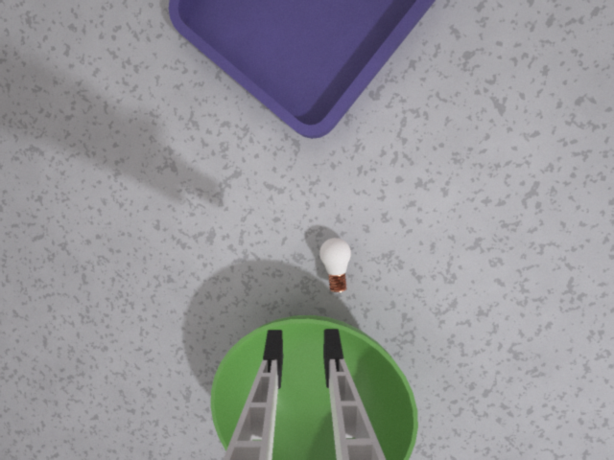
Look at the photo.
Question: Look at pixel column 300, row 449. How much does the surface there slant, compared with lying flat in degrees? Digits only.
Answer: 54

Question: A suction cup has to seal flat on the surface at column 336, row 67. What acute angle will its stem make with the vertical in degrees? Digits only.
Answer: 0

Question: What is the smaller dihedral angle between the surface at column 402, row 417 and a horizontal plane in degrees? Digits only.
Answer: 67

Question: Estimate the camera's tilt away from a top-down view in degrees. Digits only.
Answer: 12

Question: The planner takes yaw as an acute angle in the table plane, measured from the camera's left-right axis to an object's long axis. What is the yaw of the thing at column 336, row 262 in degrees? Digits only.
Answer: 85

